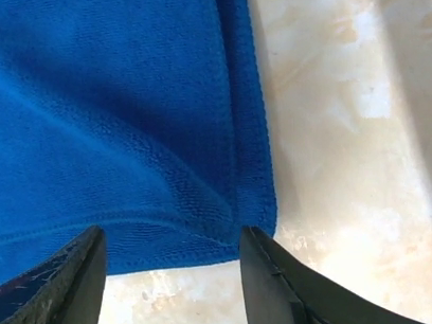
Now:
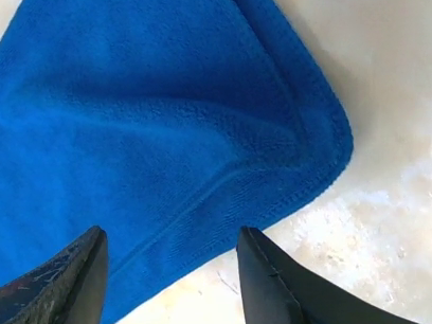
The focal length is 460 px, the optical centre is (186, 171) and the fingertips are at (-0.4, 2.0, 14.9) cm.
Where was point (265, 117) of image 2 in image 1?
[210, 183]
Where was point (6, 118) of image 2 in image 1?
out of view
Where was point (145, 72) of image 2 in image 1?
[103, 79]
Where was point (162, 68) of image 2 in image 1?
[123, 85]
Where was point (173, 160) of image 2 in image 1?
[90, 173]
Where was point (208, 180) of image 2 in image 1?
[123, 210]
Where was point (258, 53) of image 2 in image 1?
[225, 121]
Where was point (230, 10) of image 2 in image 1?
[219, 72]
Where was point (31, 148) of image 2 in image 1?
out of view
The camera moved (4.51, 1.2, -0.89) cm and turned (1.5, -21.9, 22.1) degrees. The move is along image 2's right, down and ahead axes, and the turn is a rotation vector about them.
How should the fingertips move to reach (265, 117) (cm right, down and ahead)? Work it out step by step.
Same point in image 1: (210, 183)
Lens distortion: small
Without the rotation = (210, 183) rotated by (-1.5, 21.9, -22.1) degrees = (400, 150)
Shift in x = 400 - 265 = 135 px
Pixels from centre = 400 - 186 = 214 px
Depth = (focal length * move right - pixels from centre * move ahead) / shift = (460 * 4.51 - 214 * (-0.89)) / 135 = (2074.6 - (-190.46)) / 135 = 2265.06 / 135 = 16.8 cm
Right of the camera = (x - centre x) * depth / focal length = (265 - 186) * 16.8 / 460 = 2.9 cm
Down from the camera = (y - centre y) * depth / focal length = (117 - 171) * 16.8 / 460 = -2.0 cm
Offset = (right, down, depth) - fingertips = (2.9, -2.0, 16.8) - (-0.4, 2.0, 14.9) = (3.3, -4.0, 1.9) cm
Is that point where the fingertips would close? no
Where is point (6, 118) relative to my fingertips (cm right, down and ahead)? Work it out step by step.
Same point in image 1: out of view, so can't triangulate
Estimated depth ≈ 26.5 cm
Right of the camera = (x - centre x) * depth / focal length = (6 - 186) * 26.5 / 460 = -10.4 cm
Down from the camera = (y - centre y) * depth / focal length = (118 - 171) * 26.5 / 460 = -3.1 cm
Offset = (right, down, depth) - fingertips = (-10.4, -3.1, 26.5) - (-0.4, 2.0, 14.9) = (-10.0, -5.1, 11.6) cm
Is that point where the fingertips would close? no
